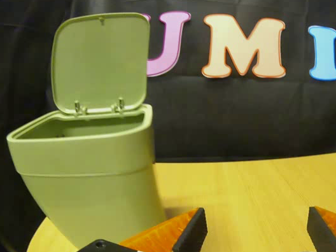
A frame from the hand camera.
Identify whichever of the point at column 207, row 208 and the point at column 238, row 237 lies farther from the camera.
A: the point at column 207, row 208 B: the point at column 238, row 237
A: the point at column 207, row 208
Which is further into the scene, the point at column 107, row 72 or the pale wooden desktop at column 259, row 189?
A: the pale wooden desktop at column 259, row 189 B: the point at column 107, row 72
A: the pale wooden desktop at column 259, row 189
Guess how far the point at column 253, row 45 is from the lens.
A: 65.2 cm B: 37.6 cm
A: 65.2 cm
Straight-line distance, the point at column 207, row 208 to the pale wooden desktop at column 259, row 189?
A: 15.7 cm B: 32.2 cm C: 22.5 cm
A: 15.7 cm
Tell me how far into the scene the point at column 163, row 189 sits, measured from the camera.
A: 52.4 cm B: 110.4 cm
A: 52.4 cm
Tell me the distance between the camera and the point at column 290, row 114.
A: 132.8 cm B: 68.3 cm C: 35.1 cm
B: 68.3 cm
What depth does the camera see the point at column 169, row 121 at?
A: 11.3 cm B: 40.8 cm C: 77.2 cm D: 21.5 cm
C: 77.2 cm
